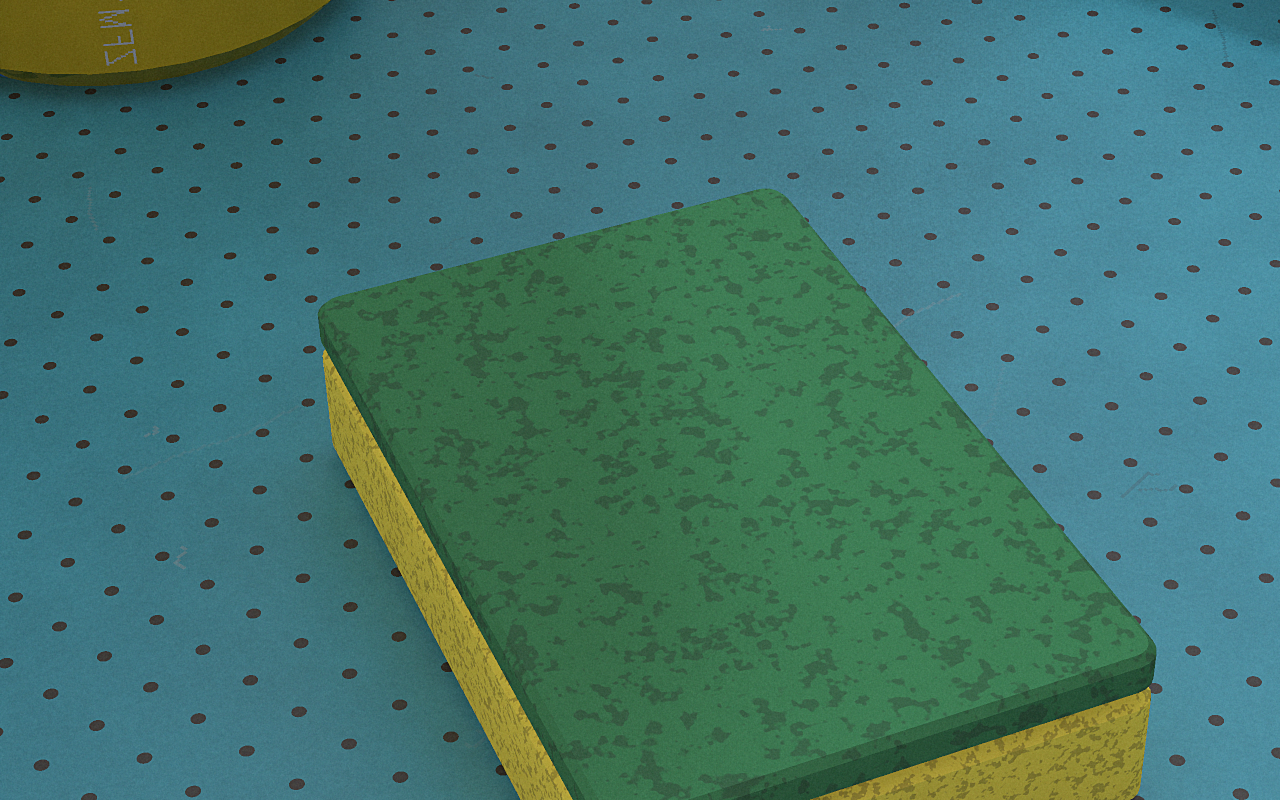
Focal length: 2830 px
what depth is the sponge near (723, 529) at 339 millimeters
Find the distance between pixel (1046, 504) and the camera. 380 millimeters
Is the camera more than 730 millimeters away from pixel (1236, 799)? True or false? false
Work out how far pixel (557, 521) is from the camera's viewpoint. 341 millimeters
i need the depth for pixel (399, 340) 370 millimeters
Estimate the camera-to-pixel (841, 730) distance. 312 millimeters
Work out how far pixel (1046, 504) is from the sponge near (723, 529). 60 millimeters
